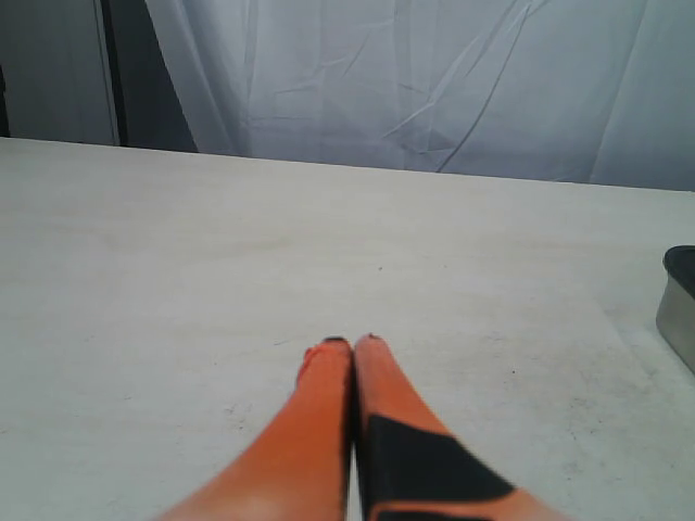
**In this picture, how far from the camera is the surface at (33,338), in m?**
0.381 m

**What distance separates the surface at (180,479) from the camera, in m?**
0.298 m

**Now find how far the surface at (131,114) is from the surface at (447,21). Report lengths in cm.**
53.9 cm

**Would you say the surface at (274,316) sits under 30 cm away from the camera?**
no

